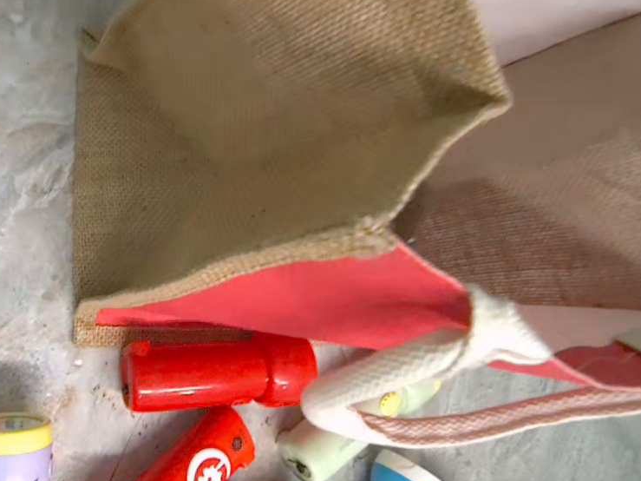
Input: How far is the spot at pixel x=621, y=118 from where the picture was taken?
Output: ~317 mm
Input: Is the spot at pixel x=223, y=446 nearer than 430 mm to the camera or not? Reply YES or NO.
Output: YES
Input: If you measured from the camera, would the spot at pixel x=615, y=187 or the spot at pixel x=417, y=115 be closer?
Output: the spot at pixel x=417, y=115
